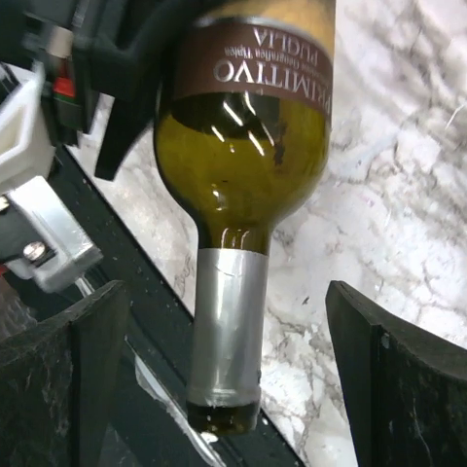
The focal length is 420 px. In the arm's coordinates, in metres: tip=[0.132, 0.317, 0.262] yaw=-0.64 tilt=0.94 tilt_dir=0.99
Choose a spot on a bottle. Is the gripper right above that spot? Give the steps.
Bottle: pixel (243, 107)
Where the gripper would land: (232, 288)
Error right in the image: about 0.006 m
Error up in the image: about 0.063 m
Image right, in the arm's axes = (cos(yaw), sin(yaw)) = (cos(-0.64), sin(-0.64)) = (0.802, -0.597)
Image up, in the arm's axes = (-sin(yaw), cos(yaw)) = (0.597, 0.802)
Move = error right * image right + error up * image up = 0.006 * (0.802, -0.597) + 0.063 * (0.597, 0.802) = (0.042, 0.047) m
Goal = tip + move = (0.132, 0.317) + (0.042, 0.047) = (0.174, 0.364) m
Length of the move = sqrt(0.042^2 + 0.047^2) = 0.063 m
Lined up (within 0.02 m)? 0.063 >= 0.02, so no
